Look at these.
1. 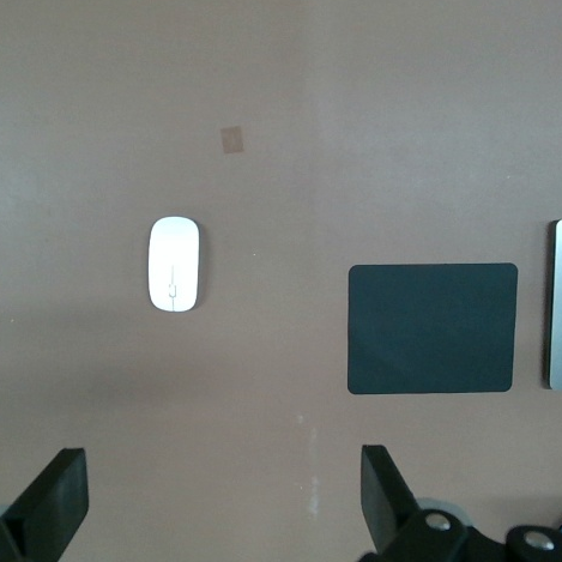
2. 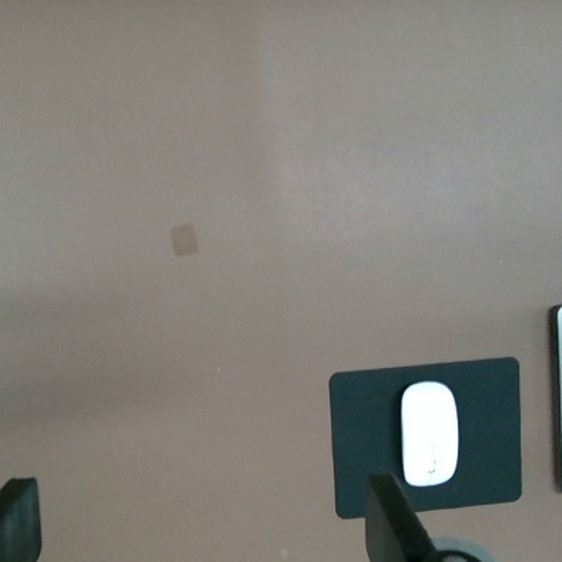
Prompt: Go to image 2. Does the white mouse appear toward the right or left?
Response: right

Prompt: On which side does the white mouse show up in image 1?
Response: left

